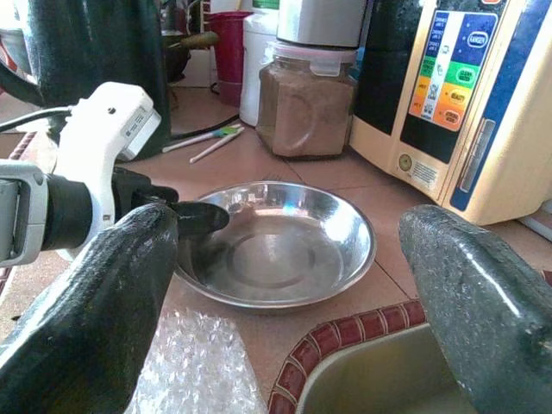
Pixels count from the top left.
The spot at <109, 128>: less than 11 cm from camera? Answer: no
